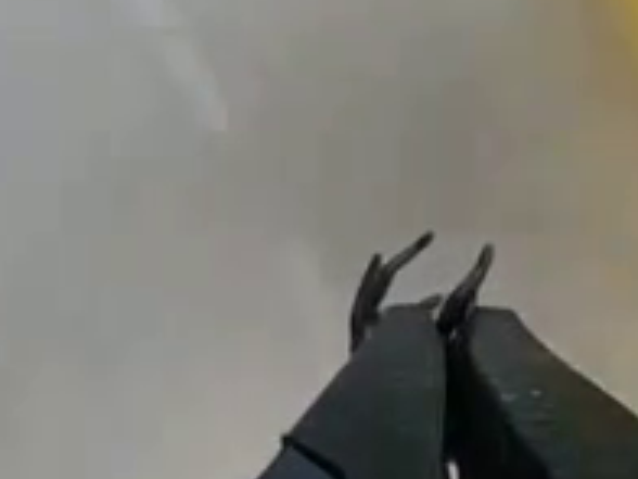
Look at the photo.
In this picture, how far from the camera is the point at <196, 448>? The point at <196, 448> sits about 211 mm away.
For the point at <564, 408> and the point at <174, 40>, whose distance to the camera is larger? the point at <174, 40>
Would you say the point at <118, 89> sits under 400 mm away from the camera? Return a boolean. true
